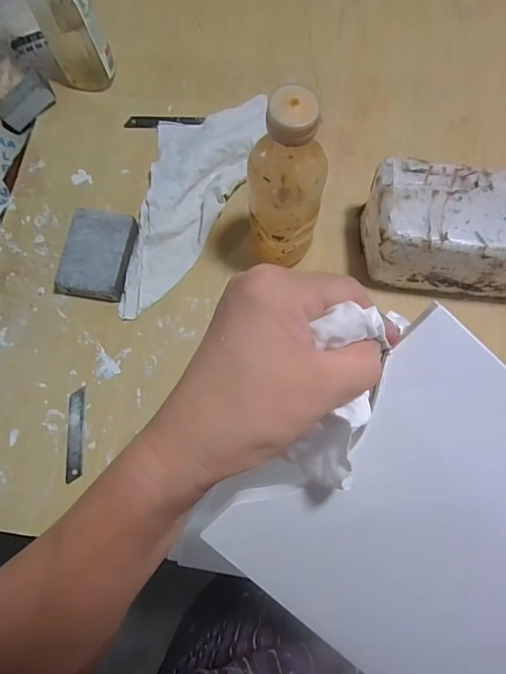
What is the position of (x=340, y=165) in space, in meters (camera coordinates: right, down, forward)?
(0.112, -0.213, 0.561)

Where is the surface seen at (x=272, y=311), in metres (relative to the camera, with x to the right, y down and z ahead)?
(0.008, -0.009, 0.172)

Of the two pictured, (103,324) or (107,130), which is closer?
(103,324)

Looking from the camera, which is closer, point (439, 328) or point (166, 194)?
point (439, 328)

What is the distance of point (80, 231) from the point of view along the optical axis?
1.701 feet

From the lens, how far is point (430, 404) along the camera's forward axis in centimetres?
21.8

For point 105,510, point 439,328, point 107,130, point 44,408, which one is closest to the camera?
point 105,510

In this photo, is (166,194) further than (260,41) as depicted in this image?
No

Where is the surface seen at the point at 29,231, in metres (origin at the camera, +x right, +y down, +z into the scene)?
(-0.265, -0.122, 0.548)

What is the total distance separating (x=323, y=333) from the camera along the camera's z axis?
18.2 cm

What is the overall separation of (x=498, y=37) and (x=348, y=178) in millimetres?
315

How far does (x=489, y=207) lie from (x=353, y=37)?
365mm

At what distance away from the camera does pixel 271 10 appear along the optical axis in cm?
64.2

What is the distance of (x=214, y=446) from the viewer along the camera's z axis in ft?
0.552

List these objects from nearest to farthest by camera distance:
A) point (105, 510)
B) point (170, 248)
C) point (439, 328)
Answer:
point (105, 510) < point (439, 328) < point (170, 248)

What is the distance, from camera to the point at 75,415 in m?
0.476

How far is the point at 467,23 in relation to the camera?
24.84 inches

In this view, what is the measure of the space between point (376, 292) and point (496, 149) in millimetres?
254

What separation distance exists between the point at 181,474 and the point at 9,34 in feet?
2.496

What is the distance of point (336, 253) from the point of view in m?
0.522

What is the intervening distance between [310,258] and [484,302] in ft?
0.684

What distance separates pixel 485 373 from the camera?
8.05 inches

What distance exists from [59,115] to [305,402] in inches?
23.37
